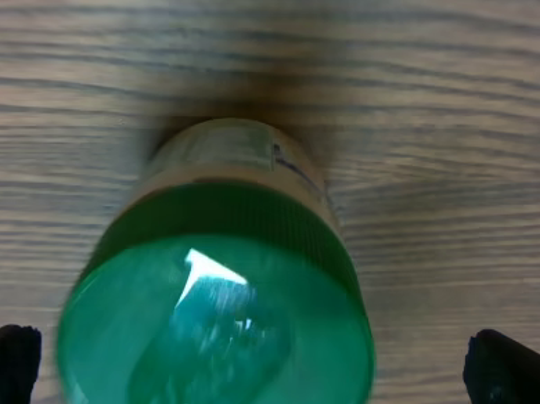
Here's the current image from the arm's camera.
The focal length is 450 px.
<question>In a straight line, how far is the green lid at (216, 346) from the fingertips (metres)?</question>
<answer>0.012 m</answer>
